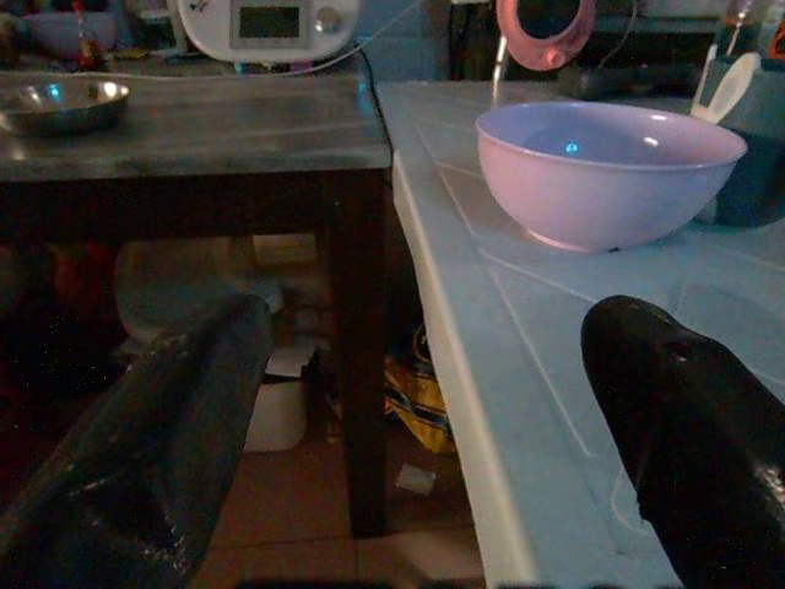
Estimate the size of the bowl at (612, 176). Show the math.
Real span ≈ 12.0 cm
Endpoints: (485, 176), (727, 176)
Apparent span = 727 - 485 = 242 px
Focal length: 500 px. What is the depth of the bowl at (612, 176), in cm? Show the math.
Depth = focal length × real span / apparent span = 500 × 12.0 / 242 = 24.8 cm
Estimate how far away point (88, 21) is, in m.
0.796
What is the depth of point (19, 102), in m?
0.503
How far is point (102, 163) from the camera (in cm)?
41.9
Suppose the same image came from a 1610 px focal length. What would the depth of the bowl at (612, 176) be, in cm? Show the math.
Depth = focal length × real span / apparent span = 1610 × 12.0 / 242 = 79.8 cm
